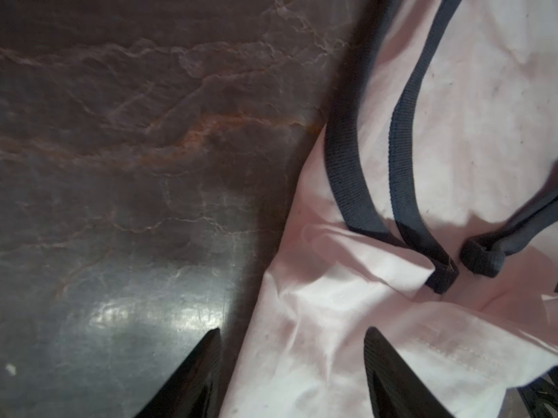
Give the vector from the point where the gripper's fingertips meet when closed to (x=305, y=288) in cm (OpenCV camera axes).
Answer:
(0.8, -1.5, 1.5)

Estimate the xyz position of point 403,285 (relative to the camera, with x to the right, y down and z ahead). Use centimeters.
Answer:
(6.9, 4.0, 12.7)

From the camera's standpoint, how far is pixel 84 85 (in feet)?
0.316

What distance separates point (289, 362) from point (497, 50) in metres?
0.216

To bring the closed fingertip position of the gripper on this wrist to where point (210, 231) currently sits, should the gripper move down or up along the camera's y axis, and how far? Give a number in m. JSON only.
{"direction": "up", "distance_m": 0.040}

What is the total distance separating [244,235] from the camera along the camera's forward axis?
0.410ft

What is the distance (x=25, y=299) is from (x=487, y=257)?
0.822 ft

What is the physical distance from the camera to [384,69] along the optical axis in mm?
116

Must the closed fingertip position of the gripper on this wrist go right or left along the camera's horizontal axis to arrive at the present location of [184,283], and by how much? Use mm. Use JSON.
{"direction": "left", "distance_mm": 52}

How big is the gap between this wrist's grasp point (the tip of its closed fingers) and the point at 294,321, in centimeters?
2.2

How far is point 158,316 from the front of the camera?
12.2 cm

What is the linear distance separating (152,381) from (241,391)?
4.8 cm

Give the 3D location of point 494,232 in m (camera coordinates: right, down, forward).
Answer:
(0.165, 0.017, 0.170)

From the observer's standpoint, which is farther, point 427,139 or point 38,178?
point 427,139

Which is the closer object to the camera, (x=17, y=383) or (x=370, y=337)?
(x=370, y=337)

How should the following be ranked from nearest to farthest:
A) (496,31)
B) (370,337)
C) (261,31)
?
(370,337)
(261,31)
(496,31)

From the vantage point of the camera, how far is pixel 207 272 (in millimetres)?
124

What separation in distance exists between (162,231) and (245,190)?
43 mm

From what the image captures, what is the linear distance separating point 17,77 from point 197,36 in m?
0.066

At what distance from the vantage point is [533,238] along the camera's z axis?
0.183 meters

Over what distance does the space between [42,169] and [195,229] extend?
2.41 inches

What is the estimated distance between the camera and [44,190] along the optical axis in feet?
0.328

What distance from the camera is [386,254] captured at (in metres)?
0.121

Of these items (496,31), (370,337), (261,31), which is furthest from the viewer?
(496,31)

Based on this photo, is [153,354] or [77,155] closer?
[77,155]

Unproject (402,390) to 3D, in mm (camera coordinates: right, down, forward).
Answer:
(34, 46, 62)

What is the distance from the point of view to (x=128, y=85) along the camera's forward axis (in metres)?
0.100
